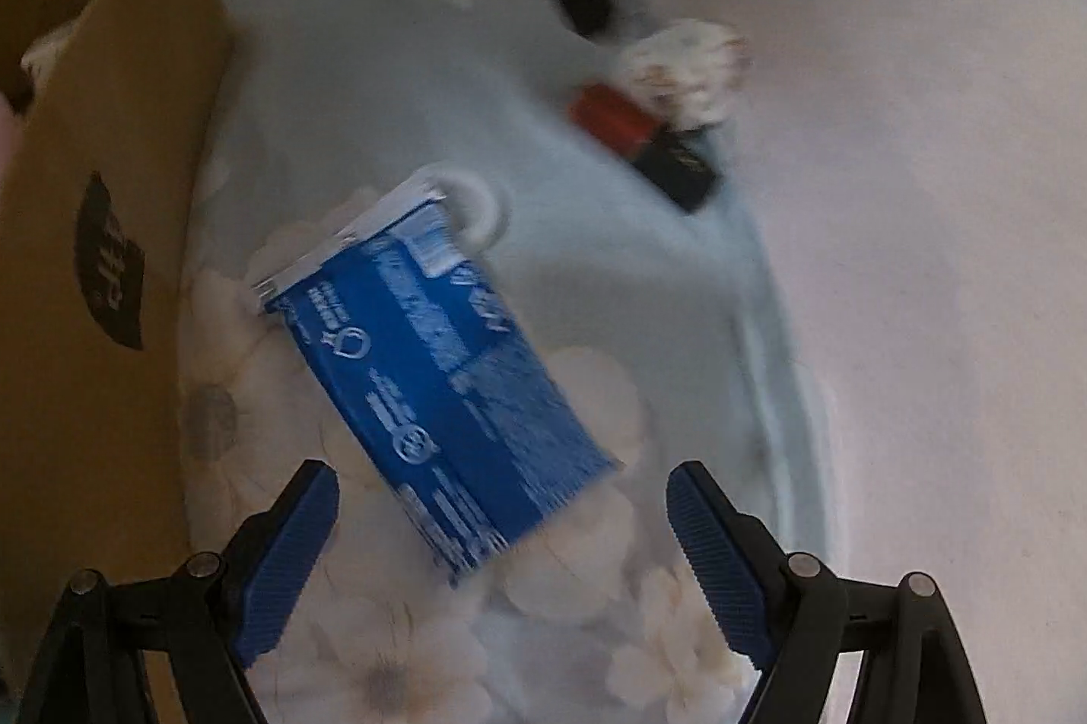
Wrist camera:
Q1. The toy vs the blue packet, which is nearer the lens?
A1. The blue packet

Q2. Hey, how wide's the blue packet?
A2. 59 mm

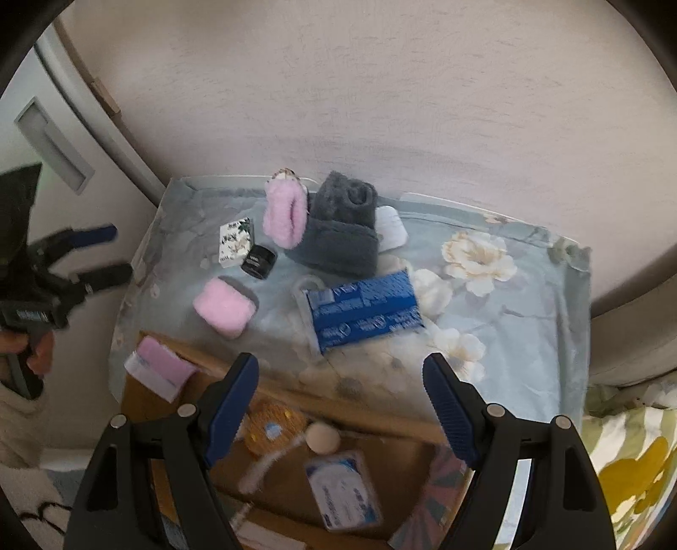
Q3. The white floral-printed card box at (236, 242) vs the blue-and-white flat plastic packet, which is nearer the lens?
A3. The blue-and-white flat plastic packet

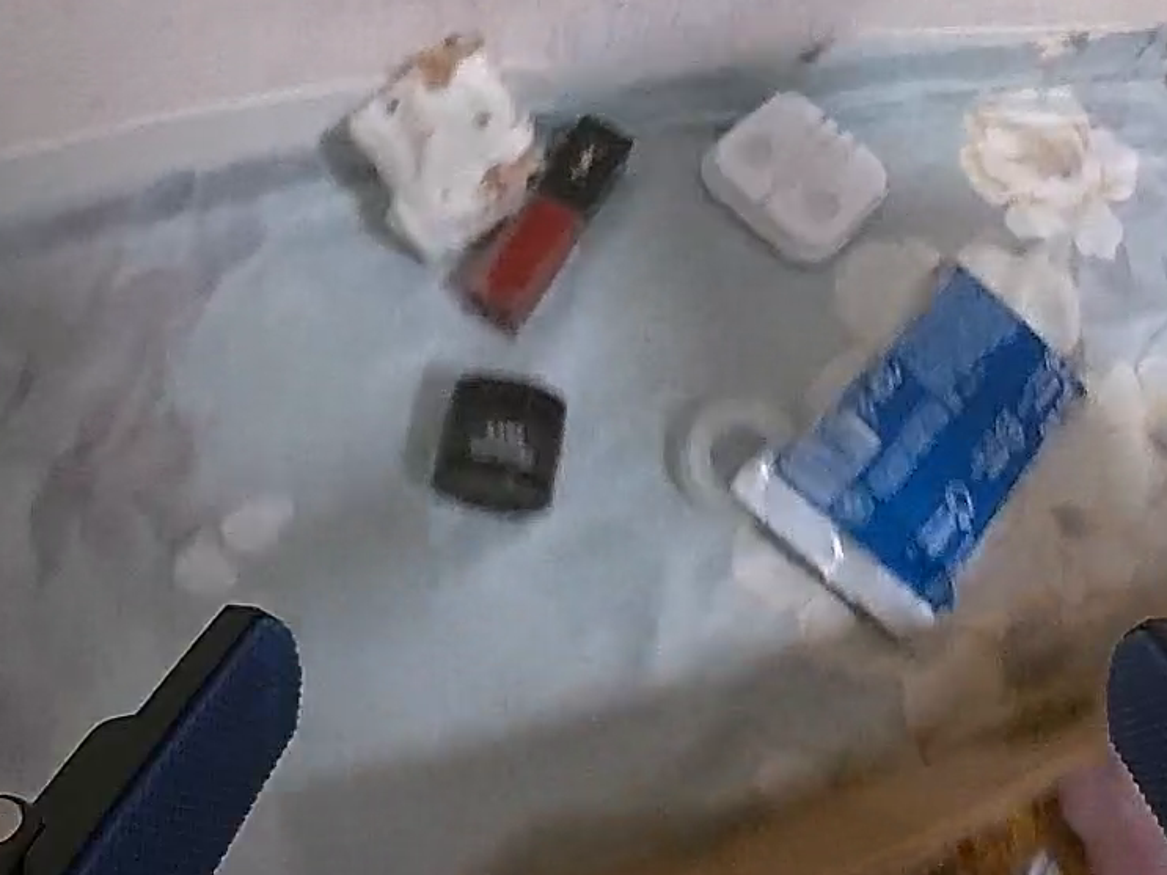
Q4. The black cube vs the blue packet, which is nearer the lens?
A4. The black cube

